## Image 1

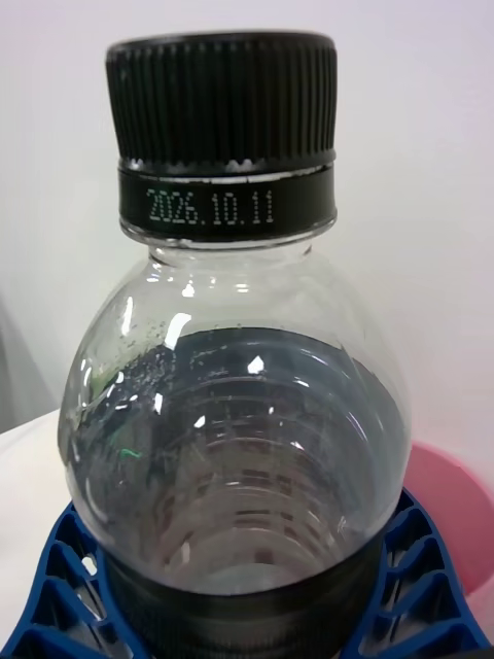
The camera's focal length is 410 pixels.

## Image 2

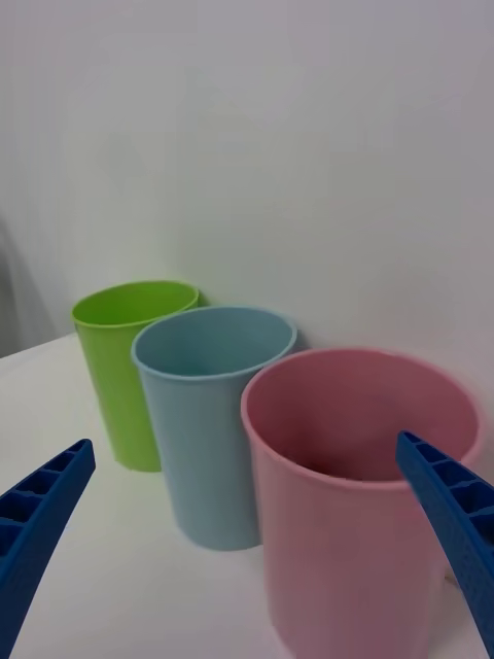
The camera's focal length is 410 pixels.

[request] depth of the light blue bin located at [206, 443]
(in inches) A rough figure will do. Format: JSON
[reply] {"value_in": 14}
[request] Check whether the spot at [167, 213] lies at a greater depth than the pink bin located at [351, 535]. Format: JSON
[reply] {"value": true}
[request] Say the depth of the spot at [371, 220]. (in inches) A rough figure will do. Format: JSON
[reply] {"value_in": 13}
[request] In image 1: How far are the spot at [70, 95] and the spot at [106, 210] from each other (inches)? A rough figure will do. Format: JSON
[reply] {"value_in": 7}
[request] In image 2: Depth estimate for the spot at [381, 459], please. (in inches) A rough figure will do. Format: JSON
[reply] {"value_in": 15}
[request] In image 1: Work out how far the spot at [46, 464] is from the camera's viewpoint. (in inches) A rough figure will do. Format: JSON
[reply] {"value_in": 30}
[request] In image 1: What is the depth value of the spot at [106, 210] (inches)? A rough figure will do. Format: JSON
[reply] {"value_in": 23}
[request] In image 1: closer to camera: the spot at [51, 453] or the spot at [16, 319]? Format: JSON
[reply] {"value": "spot at [51, 453]"}
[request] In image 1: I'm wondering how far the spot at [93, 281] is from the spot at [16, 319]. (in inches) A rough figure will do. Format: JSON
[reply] {"value_in": 23}
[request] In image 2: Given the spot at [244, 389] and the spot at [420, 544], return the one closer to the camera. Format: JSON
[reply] {"value": "spot at [420, 544]"}
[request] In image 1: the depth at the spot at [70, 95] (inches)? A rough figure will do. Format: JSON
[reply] {"value_in": 23}
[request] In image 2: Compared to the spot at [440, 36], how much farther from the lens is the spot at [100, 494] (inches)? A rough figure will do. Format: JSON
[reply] {"value_in": 10}
